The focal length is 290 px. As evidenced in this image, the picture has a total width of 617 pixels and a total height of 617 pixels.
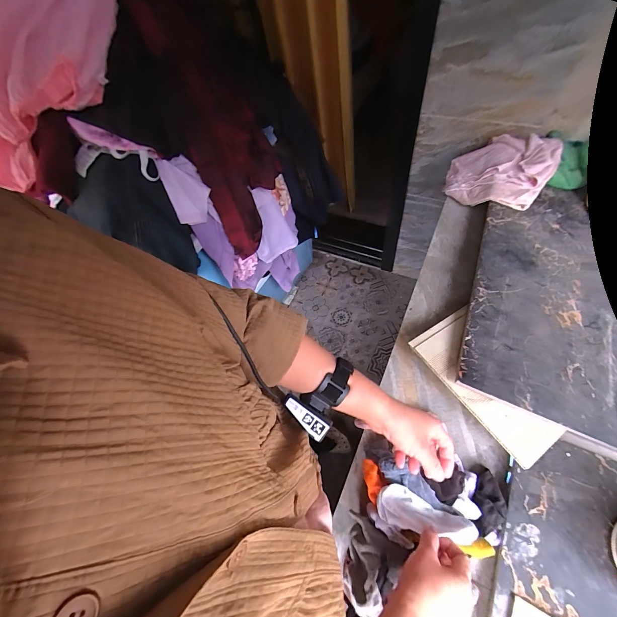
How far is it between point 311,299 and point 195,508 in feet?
4.643

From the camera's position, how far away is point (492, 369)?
20.22 inches

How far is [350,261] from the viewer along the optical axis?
1.631 meters

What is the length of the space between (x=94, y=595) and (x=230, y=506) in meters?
0.072

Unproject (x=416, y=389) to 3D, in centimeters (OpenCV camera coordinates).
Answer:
(22.2, 16.6, 58.5)

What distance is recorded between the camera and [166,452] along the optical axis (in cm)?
15.3

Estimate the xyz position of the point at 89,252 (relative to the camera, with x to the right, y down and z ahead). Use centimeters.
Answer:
(-13.0, -3.3, 17.0)

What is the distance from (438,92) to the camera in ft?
2.750

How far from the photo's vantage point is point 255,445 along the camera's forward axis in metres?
0.228

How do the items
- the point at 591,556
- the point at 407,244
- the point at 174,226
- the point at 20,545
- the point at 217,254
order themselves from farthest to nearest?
1. the point at 407,244
2. the point at 217,254
3. the point at 174,226
4. the point at 591,556
5. the point at 20,545

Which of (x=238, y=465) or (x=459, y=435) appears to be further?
(x=459, y=435)

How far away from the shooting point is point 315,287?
1.599 metres

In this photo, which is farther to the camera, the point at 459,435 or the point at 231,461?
the point at 459,435

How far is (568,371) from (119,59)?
1080 mm

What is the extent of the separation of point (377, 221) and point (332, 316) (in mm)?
753

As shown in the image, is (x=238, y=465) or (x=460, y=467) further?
(x=460, y=467)

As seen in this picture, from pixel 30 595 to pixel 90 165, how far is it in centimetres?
82.3

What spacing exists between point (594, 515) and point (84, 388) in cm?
66.5

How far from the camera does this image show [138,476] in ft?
0.452

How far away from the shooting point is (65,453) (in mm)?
124

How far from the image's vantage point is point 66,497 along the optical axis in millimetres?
120

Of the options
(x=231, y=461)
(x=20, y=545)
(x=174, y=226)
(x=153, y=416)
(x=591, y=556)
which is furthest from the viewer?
(x=174, y=226)

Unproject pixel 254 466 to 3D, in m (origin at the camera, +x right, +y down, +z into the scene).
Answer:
(-0.040, 0.119, 0.216)
